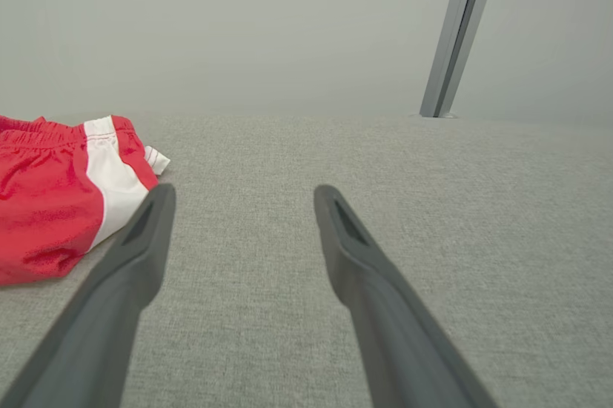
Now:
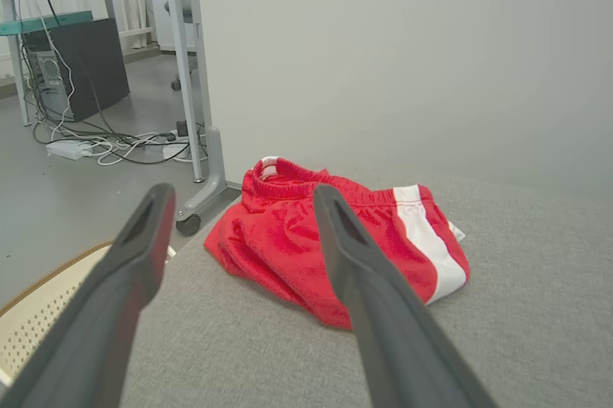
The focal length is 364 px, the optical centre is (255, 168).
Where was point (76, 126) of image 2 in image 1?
out of view
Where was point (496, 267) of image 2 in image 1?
[197, 186]
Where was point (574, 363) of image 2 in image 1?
[236, 259]
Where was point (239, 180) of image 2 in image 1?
hidden
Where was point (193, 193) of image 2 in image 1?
out of view
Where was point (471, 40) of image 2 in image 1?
out of view
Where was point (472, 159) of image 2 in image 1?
[247, 96]
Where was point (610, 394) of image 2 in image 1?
[259, 279]
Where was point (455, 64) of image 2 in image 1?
[213, 2]
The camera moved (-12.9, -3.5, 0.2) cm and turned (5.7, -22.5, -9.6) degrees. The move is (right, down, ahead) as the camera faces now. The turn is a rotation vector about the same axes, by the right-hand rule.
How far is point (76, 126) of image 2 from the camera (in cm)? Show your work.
Match in image 1: out of view, so can't triangulate
Estimated depth ≈ 178.3 cm
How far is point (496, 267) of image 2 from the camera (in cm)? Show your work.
Match in image 1: (197, 186)
Lens distortion: small
Without the rotation = (197, 186) rotated by (-5.7, 22.5, 9.6) degrees = (336, 225)
Shift in x = 336 - 496 = -160 px
Pixels from centre = 336 - 255 = 81 px
Depth = (focal length × move right - pixels from centre × move ahead) / shift = (364 × (-12.9) - 81 × 0.2) / (-160) = (-4695.6 - 16.2) / (-160) = -4711.8 / (-160) = 29.4 cm
